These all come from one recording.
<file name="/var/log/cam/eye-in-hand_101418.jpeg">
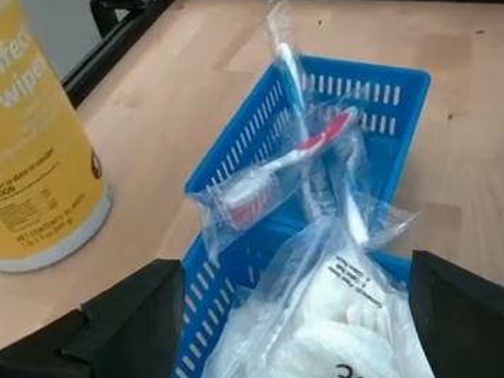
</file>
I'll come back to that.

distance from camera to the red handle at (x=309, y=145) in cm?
around 28.1cm
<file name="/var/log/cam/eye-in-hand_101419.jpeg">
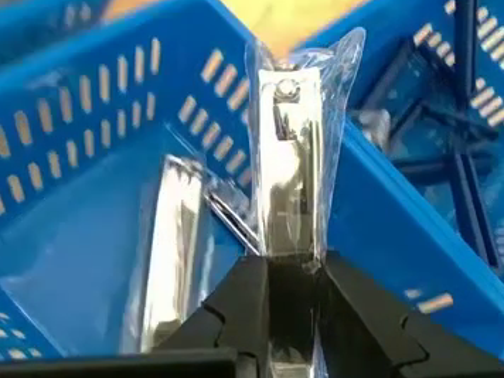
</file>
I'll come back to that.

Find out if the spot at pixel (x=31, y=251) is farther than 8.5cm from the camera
yes
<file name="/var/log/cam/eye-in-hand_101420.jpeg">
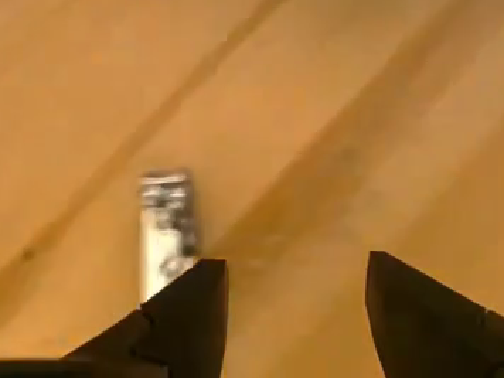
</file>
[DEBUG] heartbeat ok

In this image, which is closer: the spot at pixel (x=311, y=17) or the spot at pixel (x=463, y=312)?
the spot at pixel (x=463, y=312)
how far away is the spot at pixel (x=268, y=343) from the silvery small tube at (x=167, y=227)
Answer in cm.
around 5.7cm
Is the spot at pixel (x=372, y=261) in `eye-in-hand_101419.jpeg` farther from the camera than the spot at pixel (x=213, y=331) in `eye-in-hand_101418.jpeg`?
no
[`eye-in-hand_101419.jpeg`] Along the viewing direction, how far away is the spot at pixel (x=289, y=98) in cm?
around 10.2cm
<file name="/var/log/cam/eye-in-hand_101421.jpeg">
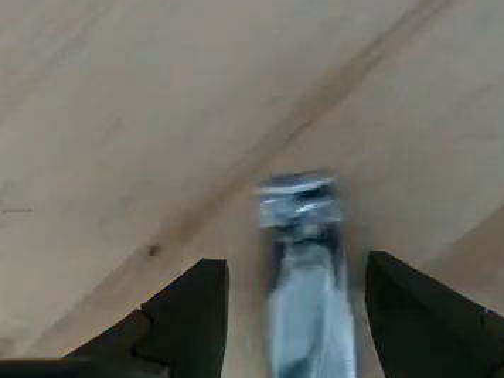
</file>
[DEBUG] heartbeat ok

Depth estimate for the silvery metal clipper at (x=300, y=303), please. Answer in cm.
around 10.9cm
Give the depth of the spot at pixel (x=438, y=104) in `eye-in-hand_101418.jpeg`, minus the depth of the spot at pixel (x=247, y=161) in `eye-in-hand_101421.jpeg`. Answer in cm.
25.7cm
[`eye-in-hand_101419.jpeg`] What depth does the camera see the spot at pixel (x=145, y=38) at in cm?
around 14.2cm
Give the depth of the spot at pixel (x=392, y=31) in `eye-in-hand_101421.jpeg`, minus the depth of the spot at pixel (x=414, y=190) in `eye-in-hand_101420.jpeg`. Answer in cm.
-7.0cm
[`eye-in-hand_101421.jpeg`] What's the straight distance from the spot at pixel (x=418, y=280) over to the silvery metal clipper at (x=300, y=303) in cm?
around 3.1cm
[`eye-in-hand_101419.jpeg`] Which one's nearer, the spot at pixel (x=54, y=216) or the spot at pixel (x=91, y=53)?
the spot at pixel (x=91, y=53)
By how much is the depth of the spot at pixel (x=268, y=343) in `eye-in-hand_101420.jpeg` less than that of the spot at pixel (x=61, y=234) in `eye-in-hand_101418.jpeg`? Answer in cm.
13.1cm
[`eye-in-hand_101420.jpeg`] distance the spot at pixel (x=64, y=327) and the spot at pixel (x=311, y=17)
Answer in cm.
around 14.4cm
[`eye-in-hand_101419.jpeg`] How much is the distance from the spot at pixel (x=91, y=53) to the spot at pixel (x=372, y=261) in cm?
around 11.4cm
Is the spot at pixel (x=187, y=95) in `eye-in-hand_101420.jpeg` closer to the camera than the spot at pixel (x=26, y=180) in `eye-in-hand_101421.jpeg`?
no
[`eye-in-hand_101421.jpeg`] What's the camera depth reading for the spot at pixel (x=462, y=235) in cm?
around 11.0cm
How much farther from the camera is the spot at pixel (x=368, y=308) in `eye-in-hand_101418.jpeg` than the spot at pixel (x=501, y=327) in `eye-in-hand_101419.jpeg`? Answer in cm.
2.8cm
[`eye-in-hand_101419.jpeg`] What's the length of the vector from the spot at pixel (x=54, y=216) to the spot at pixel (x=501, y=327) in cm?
around 14.9cm
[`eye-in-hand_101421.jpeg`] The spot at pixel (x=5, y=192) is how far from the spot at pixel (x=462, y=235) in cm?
around 11.9cm
